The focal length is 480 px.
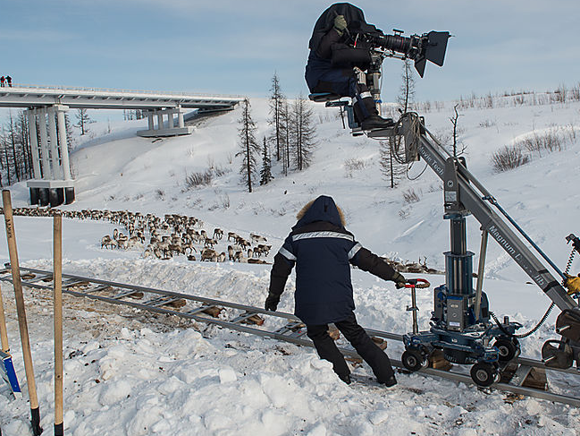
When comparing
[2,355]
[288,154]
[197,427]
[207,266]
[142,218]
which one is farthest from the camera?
[288,154]

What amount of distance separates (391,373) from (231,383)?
5.59 ft

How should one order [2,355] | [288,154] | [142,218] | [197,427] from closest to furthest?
1. [197,427]
2. [2,355]
3. [142,218]
4. [288,154]

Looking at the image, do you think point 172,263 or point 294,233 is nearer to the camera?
point 294,233

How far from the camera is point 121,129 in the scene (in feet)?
251

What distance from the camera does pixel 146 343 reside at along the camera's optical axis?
5919 millimetres

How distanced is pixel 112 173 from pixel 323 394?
177 feet

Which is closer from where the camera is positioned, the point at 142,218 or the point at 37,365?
the point at 37,365

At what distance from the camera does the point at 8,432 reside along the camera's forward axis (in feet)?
13.8

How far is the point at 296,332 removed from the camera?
678cm

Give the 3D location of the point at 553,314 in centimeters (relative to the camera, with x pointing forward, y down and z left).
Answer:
(691, 142, -388)

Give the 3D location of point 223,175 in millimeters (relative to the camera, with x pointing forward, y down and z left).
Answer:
(45895, -4003, 6219)

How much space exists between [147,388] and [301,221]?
221 cm

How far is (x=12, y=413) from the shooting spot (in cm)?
450

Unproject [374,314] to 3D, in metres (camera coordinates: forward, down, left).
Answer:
(7.43, 1.49, -1.32)

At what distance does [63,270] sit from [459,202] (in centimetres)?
1076

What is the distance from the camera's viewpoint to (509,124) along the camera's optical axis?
32826mm

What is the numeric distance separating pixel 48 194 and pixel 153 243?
35251 mm

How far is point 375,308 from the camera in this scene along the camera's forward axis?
7.55 meters

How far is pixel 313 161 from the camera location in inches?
1648

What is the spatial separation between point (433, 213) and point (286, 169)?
2607 cm

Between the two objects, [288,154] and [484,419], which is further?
[288,154]

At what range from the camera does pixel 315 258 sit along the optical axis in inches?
200
